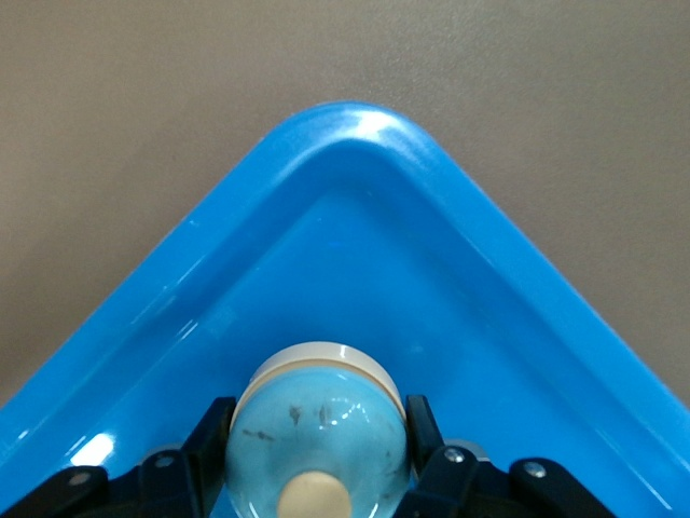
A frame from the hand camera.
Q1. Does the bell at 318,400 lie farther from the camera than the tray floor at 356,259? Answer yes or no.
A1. no

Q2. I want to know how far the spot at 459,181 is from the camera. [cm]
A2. 13.2 cm

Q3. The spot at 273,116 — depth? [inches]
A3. 6.3 in

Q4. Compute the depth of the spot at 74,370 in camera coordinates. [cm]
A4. 13.4 cm

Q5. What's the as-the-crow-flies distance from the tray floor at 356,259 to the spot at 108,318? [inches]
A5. 3.4 in

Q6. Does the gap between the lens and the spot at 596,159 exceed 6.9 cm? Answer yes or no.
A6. yes

